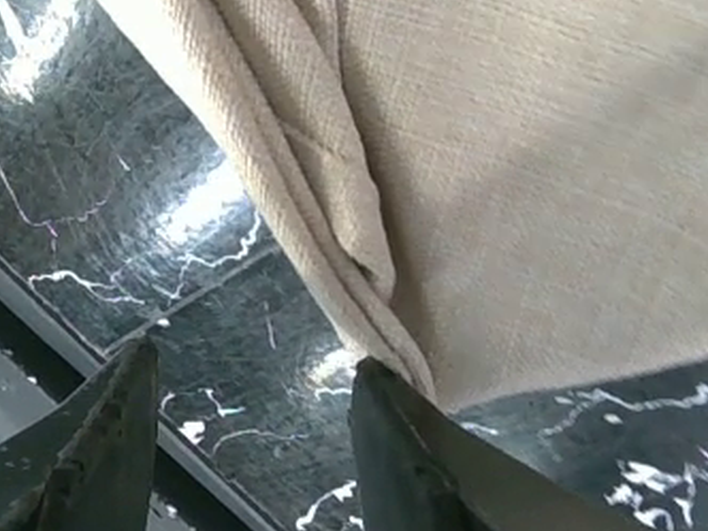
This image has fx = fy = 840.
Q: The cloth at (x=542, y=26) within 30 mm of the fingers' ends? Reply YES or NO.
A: NO
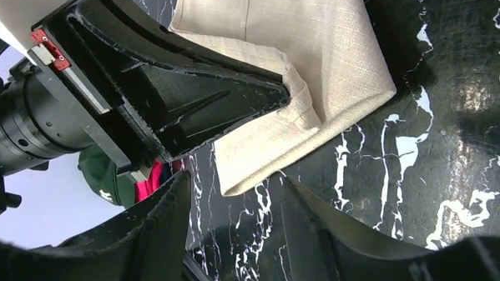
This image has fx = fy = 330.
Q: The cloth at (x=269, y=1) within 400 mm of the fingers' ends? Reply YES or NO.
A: YES
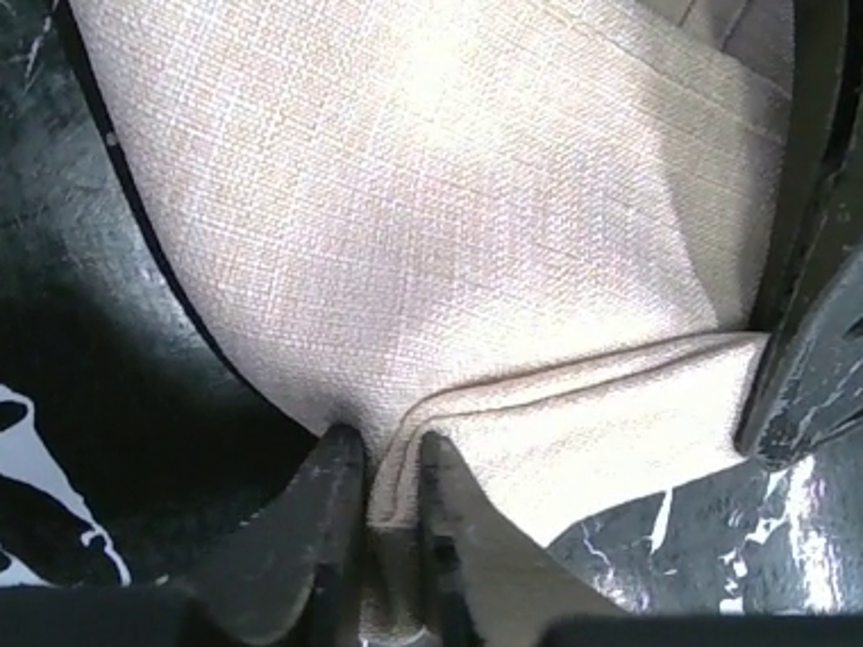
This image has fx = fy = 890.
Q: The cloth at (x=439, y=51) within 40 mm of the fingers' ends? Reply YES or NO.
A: NO
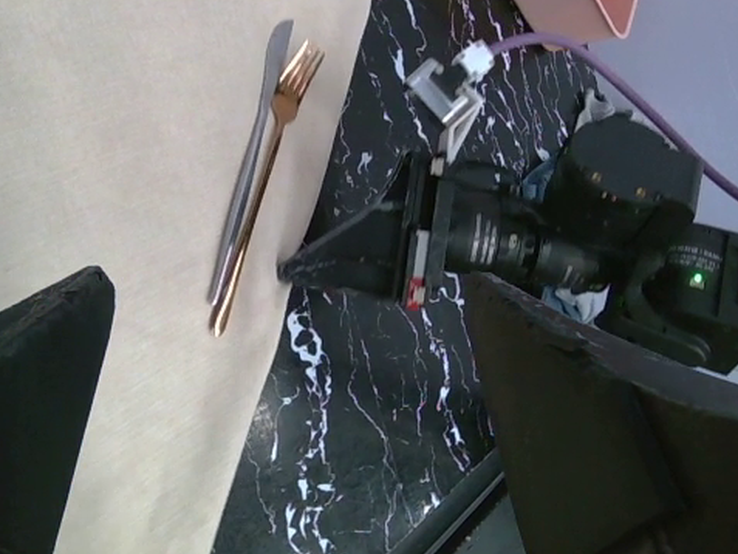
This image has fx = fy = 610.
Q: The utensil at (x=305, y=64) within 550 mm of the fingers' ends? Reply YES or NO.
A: YES
